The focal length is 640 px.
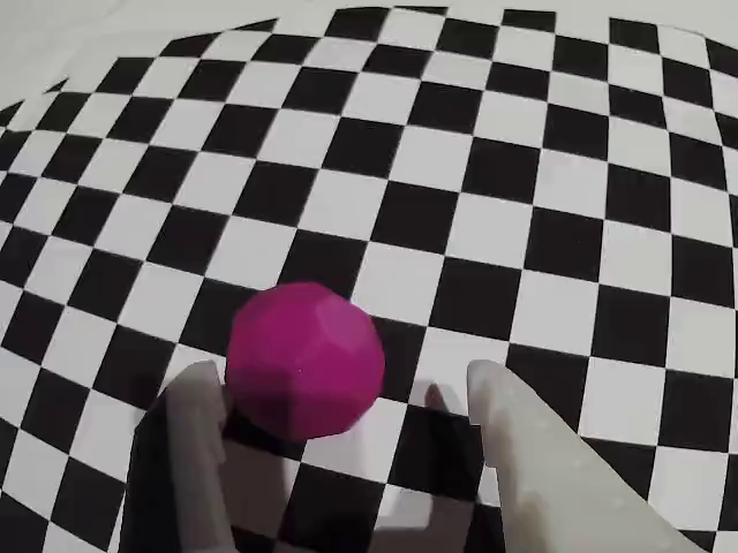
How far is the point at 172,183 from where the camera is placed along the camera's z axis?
0.578ft

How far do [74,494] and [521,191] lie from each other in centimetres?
14.6

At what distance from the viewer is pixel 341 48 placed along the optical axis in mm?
203

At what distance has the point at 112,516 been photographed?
12.7 centimetres

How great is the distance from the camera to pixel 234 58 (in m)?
0.20

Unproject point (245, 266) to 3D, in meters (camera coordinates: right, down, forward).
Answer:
(-0.044, -0.001, 0.162)

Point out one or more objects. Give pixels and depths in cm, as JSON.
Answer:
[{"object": "ball", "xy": [306, 361], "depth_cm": 11.7}]

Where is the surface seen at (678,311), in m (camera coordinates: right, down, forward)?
(0.068, 0.010, 0.150)

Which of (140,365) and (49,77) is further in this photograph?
(49,77)

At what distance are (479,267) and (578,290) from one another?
0.03 meters

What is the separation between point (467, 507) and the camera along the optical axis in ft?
0.43

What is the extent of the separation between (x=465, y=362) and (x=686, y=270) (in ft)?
0.21

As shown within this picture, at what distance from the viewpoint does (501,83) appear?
7.57 inches

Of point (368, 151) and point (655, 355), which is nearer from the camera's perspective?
point (655, 355)

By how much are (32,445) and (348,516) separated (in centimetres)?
9.0

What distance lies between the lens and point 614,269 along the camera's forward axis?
0.16 m

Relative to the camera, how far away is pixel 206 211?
0.17 m
